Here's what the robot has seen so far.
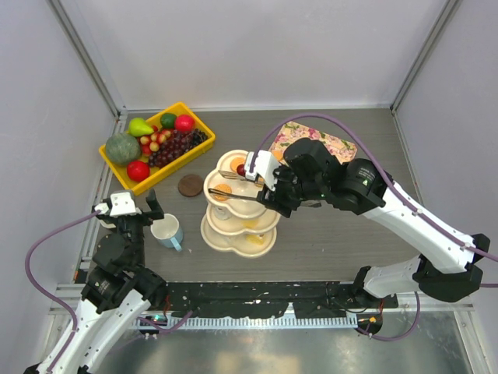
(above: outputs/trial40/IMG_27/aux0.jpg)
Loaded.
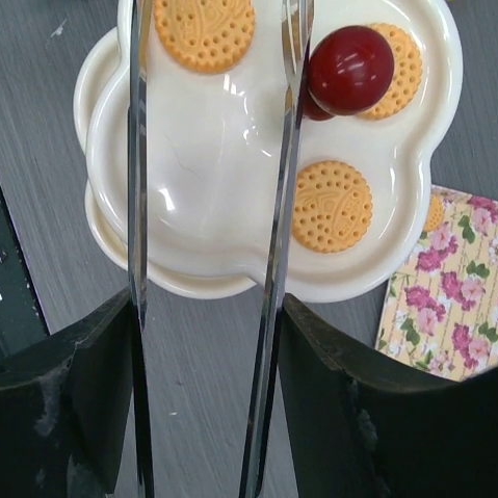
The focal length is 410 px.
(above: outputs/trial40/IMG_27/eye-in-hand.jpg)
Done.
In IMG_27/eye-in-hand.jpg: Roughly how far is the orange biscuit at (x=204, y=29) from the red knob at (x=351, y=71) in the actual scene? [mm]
91 millimetres
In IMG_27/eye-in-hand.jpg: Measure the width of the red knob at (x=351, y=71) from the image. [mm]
27 millimetres
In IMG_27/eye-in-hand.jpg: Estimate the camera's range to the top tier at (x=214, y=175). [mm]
207 millimetres
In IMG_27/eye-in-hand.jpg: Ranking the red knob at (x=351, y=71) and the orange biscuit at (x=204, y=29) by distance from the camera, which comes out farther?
the orange biscuit
